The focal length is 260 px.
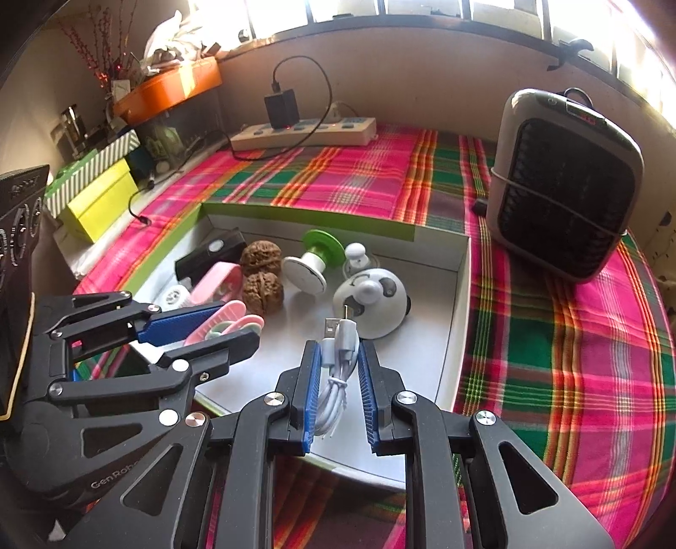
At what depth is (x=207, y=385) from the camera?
14.1 centimetres

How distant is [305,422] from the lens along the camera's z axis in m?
0.072

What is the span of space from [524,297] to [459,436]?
136 millimetres

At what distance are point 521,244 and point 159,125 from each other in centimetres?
61.7

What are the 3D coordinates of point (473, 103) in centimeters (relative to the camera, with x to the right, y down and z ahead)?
(22.3, -29.1, 30.4)

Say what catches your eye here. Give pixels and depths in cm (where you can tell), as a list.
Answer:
- bundled white cable [338, 363]
- round white panda-faced gadget [372, 301]: 14.3 cm

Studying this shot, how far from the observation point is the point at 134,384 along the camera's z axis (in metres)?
0.072

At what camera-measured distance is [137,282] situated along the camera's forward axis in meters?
0.172

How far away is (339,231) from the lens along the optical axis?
0.185 metres

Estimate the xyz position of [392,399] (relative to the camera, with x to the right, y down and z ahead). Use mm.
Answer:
(18, 38, 78)

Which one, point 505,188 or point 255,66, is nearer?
point 505,188

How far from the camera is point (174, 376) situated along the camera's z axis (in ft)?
0.277

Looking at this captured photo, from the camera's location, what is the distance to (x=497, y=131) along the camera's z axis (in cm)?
31.9

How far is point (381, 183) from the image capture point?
25.9cm

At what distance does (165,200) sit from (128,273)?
0.151 m

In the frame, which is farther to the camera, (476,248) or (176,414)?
(476,248)

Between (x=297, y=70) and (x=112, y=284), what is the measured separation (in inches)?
18.43

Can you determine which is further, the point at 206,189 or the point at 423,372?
the point at 206,189
